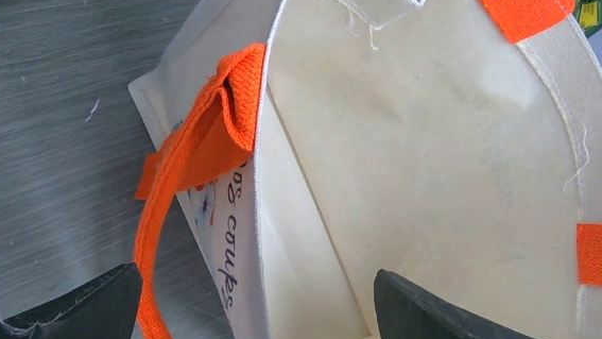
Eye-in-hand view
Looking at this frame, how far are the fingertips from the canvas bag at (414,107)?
approximately 9.1 in
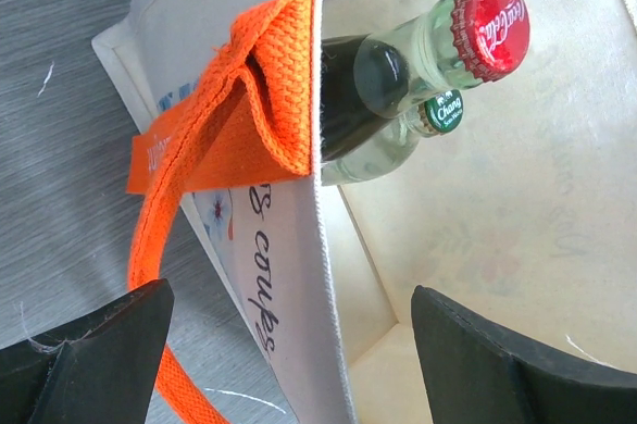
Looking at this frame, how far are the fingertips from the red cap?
approximately 4.0 in
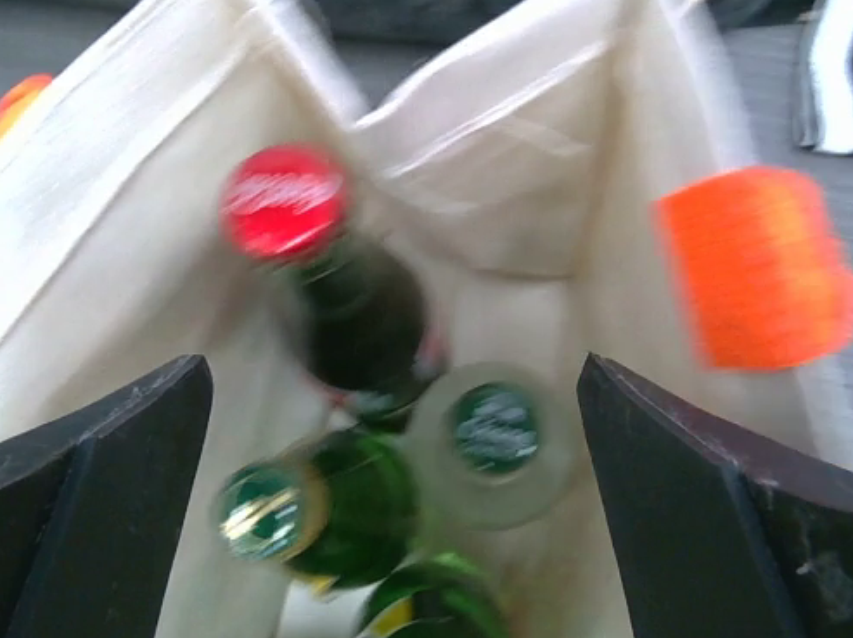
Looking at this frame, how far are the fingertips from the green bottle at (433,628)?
approximately 5.1 in
